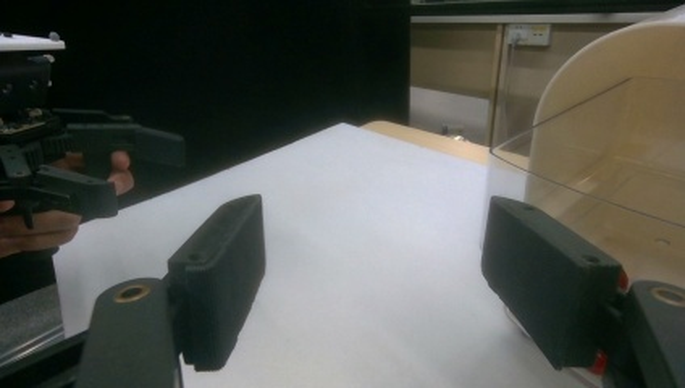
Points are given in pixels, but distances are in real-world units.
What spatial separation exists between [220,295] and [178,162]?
24.9 cm

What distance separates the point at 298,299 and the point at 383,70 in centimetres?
112.9

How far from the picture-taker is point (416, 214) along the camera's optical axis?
0.412 metres

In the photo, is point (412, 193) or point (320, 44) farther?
point (320, 44)

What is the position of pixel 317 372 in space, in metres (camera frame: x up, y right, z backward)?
(-0.130, -0.018, -0.255)

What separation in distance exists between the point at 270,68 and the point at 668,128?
0.903 metres

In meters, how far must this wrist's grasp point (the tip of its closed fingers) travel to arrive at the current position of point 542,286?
0.053

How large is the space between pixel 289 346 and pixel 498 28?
1.690m

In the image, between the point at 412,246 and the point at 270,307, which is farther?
the point at 412,246

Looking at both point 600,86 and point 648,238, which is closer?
point 648,238

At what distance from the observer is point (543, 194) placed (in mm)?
138

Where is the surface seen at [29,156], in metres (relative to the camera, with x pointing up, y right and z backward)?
(0.024, -0.201, -0.224)

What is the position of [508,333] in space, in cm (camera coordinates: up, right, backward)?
(-10.7, 12.7, -26.6)

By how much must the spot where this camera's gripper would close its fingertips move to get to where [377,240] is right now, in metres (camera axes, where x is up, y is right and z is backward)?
(-0.043, 0.029, -0.266)

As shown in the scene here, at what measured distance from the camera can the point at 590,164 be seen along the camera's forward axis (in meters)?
0.243

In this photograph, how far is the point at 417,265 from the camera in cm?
33.9

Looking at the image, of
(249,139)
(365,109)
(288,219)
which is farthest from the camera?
(365,109)

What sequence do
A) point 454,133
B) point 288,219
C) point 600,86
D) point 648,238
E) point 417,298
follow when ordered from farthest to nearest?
point 454,133
point 288,219
point 417,298
point 600,86
point 648,238

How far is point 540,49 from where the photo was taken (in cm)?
147.3

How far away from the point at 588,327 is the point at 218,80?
957mm

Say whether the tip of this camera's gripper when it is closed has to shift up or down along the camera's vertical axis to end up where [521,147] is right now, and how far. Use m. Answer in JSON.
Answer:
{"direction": "up", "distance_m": 0.030}

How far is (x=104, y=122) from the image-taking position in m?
0.277

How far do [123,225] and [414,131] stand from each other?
1.652 ft

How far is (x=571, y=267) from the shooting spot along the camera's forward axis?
65 mm

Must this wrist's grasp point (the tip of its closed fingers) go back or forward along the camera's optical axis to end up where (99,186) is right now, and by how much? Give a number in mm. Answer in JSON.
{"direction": "forward", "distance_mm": 84}

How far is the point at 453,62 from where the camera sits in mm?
1833

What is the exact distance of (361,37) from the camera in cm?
116.9
